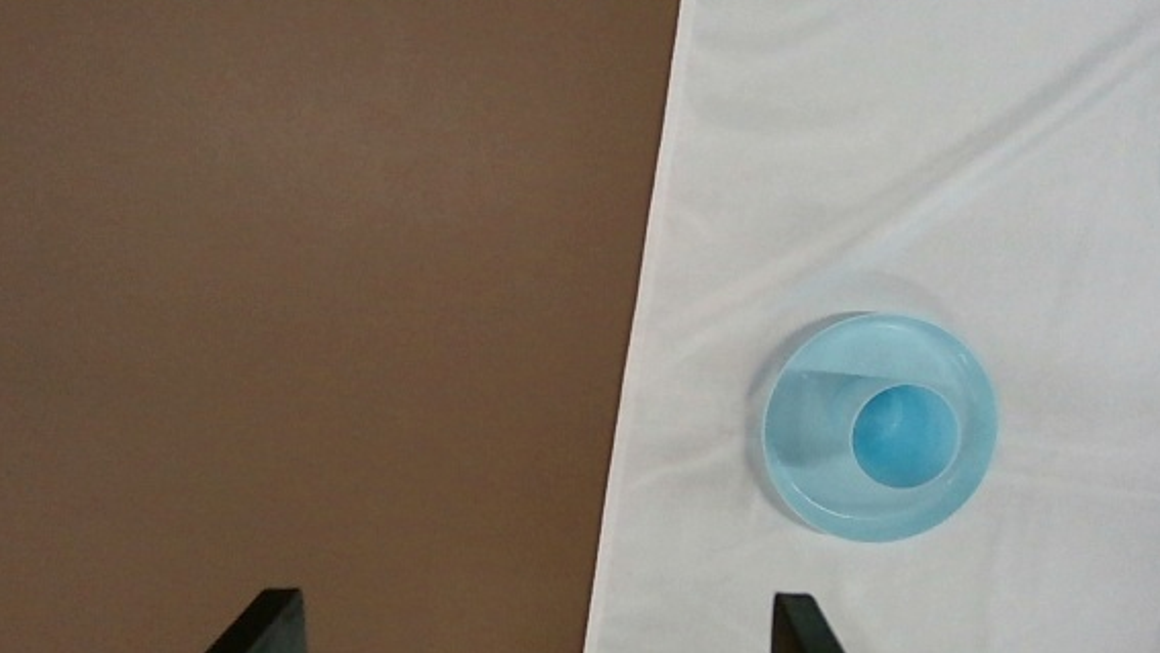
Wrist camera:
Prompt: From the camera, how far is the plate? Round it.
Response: 63 centimetres

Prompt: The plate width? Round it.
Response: 19 centimetres

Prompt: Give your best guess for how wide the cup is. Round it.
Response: 18 centimetres

